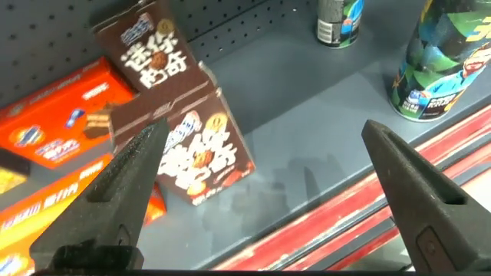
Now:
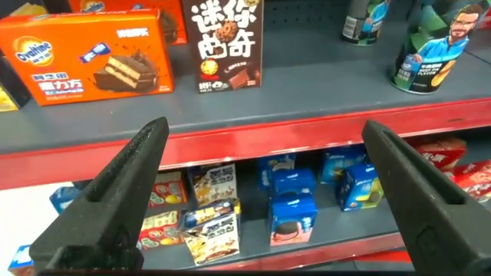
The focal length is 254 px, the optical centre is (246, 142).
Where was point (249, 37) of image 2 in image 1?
[229, 149]
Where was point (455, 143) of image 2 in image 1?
hidden
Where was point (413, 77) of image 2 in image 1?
[422, 109]
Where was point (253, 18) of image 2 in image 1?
[227, 135]
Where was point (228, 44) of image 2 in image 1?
[208, 166]
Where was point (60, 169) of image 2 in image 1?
out of view
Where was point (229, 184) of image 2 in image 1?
hidden
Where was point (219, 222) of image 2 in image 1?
hidden
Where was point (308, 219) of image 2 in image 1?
hidden
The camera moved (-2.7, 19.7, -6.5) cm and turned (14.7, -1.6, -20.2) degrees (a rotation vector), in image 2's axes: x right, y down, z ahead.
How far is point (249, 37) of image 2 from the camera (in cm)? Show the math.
Same point in image 1: (229, 149)
Lens distortion: small
Without the rotation = (229, 149) rotated by (-14.7, 1.6, 20.2) degrees = (222, 209)
Parallax in y = 209 - 37 = 172 px
Pixels from centre = 209 - 142 = 67 px
Depth = (focal length * move down - pixels from centre * move ahead) / parallax = (254 * 19.7 - 67 * (-6.5)) / 172 = (5003.8 - (-435.5)) / 172 = 5439.3 / 172 = 31.6 cm
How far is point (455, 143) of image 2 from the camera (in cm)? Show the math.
Same point in image 1: hidden, so can't triangulate
Estimated depth ~ 70.1 cm
